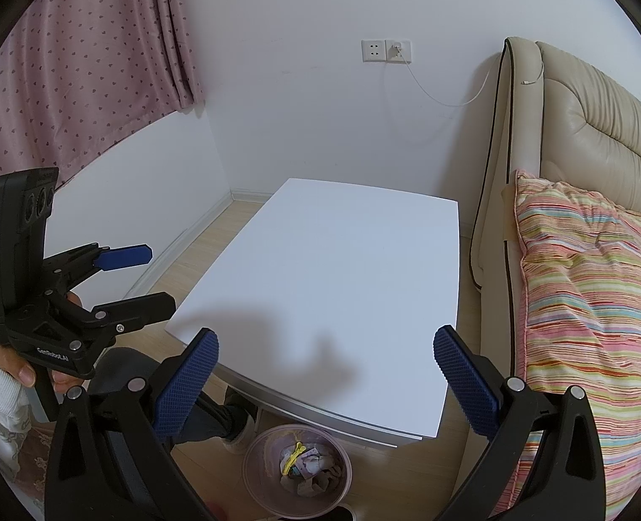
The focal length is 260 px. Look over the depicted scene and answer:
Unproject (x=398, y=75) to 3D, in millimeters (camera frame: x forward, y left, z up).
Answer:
(699, -267, 640)

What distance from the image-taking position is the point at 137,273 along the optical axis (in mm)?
974

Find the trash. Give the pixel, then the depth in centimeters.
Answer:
(303, 465), 48.3 centimeters

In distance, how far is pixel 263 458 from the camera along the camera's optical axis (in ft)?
1.466

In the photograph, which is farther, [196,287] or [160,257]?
[160,257]

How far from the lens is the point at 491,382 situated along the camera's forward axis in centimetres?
6.2

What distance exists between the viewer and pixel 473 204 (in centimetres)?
91.4

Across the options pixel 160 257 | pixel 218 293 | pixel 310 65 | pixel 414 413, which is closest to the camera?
pixel 414 413

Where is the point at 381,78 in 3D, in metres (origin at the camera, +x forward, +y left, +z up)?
(0.730, -0.214, 0.641)

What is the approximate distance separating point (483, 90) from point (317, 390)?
3.140ft

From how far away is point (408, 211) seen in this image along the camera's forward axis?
414 mm

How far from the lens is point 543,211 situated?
414 millimetres

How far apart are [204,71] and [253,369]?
4.306 feet

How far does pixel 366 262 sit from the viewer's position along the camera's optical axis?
344 millimetres

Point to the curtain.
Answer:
(84, 77)

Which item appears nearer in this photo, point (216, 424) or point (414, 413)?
point (414, 413)

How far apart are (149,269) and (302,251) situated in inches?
40.08

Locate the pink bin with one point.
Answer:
(257, 477)

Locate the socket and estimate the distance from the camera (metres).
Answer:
[398, 51], 0.632 metres

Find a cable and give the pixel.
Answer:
(456, 105)

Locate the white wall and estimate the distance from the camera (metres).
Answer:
(303, 111), 0.935 metres

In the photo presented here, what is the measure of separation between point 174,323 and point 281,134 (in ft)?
3.233

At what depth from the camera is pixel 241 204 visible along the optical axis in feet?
4.671
